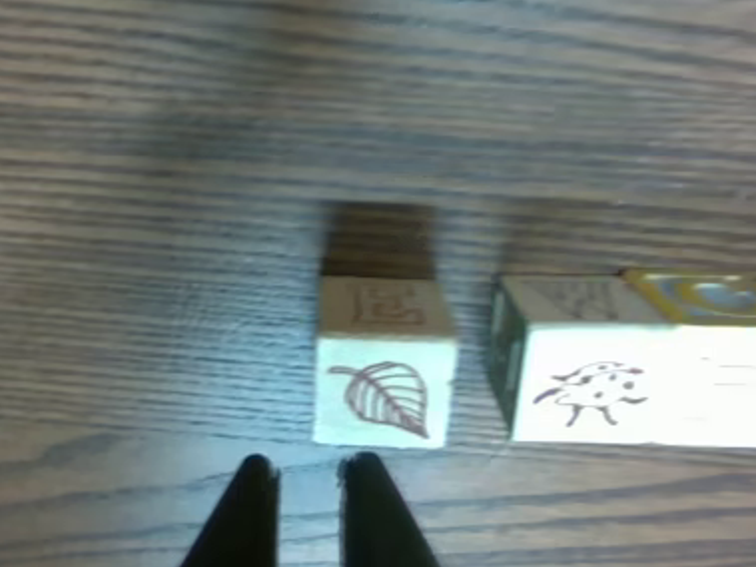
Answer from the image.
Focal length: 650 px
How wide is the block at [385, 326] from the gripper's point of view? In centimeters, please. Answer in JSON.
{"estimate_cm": 2.9}
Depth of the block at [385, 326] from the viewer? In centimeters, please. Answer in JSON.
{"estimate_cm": 13.8}
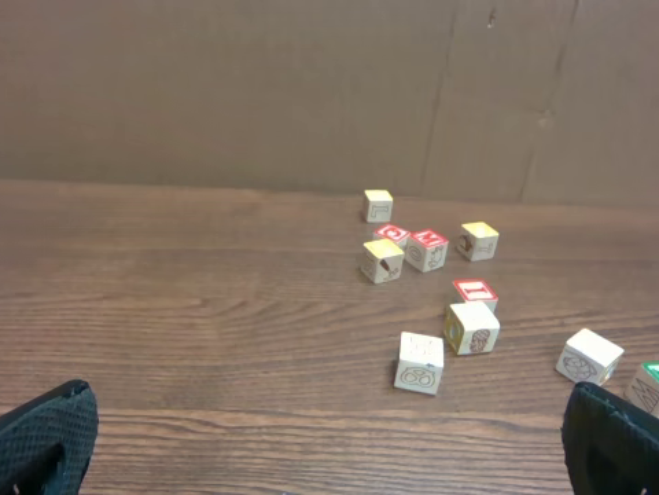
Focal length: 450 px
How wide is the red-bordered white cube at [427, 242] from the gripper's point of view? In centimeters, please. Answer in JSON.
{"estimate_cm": 3.9}
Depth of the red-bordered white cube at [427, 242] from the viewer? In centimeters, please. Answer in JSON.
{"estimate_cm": 44.7}
